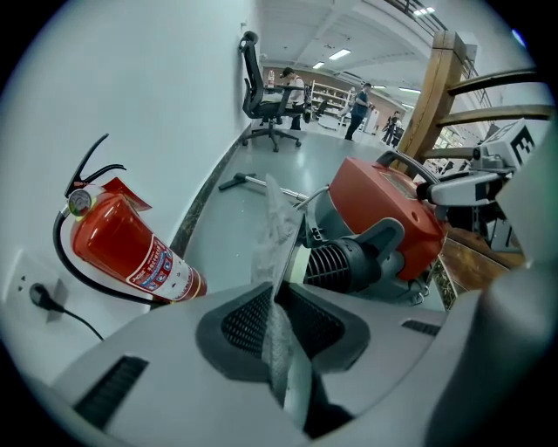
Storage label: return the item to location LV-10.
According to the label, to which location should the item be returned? The item should be returned to location LV-10.
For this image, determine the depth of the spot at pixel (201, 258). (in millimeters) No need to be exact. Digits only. 476
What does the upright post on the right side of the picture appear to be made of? Wood.
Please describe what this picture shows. A wide-angle view of an indoor workspace shows a fire extinguisher beside a white wall, an orange-red machine with a black ribbed part, an office chair, and several people in the background.
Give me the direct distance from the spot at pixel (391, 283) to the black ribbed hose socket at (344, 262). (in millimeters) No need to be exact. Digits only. 99
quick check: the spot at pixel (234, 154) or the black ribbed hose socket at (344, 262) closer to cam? black ribbed hose socket at (344, 262)
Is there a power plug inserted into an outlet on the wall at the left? Yes, there is.
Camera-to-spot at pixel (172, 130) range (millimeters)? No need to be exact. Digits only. 330
